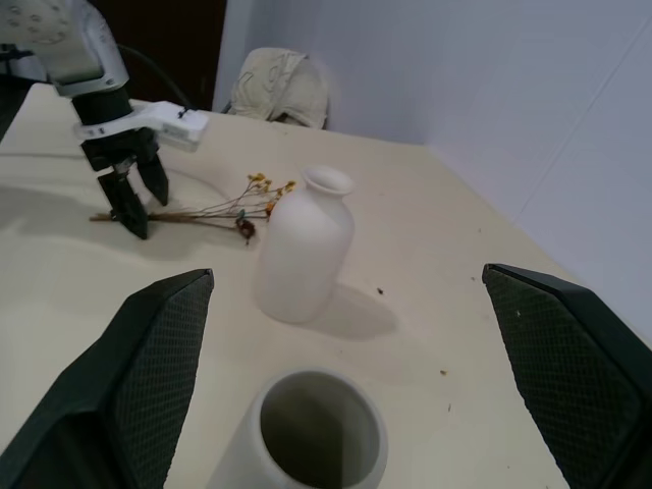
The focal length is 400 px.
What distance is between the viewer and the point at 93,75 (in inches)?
13.27

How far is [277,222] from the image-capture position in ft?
1.15

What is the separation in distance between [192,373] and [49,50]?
34.2 centimetres

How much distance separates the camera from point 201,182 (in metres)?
0.53

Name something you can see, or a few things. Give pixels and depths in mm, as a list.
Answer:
- squat vase [303,248]: 341 mm

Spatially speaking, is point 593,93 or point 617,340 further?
point 593,93

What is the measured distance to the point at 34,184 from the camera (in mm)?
437

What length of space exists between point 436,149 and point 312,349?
0.73 metres

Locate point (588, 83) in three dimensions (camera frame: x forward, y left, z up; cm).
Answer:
(65.6, -43.9, 26.0)

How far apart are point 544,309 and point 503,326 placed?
19 mm

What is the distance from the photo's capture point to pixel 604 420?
2.44 inches

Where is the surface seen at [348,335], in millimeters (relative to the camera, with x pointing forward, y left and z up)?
(398, -28, -93)

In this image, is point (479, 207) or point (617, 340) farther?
point (479, 207)

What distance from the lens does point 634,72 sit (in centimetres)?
59.7

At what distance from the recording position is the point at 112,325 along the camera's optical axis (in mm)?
68

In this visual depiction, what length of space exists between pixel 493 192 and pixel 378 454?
763 millimetres

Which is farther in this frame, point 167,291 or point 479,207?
point 479,207

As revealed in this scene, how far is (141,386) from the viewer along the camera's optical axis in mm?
63
